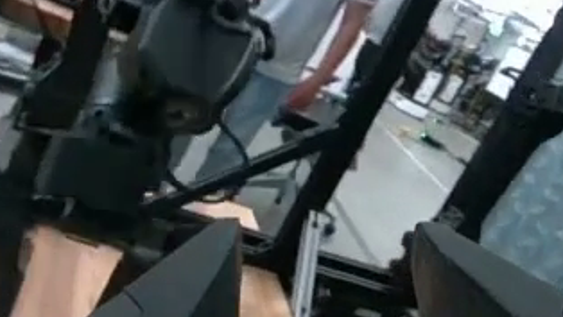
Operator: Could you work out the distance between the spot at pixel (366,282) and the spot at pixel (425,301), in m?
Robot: Approximately 0.847 metres
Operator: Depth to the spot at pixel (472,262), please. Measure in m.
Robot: Approximately 0.087 metres
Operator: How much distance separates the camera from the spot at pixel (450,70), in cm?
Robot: Approximately 462.7 centimetres
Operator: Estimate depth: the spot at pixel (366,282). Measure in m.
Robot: Approximately 0.921 metres
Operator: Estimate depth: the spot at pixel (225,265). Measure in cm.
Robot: Approximately 8.4 centimetres
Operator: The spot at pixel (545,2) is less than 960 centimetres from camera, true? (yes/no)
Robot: Yes
